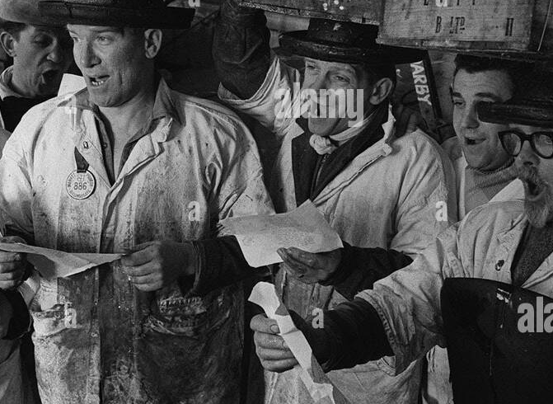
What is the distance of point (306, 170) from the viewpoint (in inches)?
150

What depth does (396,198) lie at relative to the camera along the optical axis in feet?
12.0

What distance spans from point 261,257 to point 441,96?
6.05ft

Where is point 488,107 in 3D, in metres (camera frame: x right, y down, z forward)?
(0.64, -0.29, 3.20)

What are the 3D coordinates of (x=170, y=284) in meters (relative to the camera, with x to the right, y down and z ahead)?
(-0.37, 0.29, 3.78)

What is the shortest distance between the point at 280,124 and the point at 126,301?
87 centimetres

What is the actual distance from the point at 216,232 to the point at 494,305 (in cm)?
109

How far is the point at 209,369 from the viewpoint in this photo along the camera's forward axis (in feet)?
13.1

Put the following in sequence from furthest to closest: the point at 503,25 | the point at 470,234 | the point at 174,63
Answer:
the point at 174,63
the point at 470,234
the point at 503,25

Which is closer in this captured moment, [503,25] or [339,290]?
[503,25]

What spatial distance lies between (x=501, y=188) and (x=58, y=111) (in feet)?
5.26

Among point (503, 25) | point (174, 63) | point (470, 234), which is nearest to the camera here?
point (503, 25)

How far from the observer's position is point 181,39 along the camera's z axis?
658cm

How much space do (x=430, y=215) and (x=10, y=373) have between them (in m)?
1.70

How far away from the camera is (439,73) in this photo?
16.8 feet

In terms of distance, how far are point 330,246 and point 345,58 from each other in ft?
2.08

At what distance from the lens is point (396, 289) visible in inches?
136

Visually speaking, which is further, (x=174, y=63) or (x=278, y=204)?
(x=174, y=63)

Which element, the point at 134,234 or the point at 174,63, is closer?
the point at 134,234

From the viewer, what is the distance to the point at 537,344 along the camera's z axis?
3.20 metres

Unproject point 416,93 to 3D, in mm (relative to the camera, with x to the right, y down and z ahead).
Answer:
(566, -438, 4272)

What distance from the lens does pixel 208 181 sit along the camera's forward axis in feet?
12.7

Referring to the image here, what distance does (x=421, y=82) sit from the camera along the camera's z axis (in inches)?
169
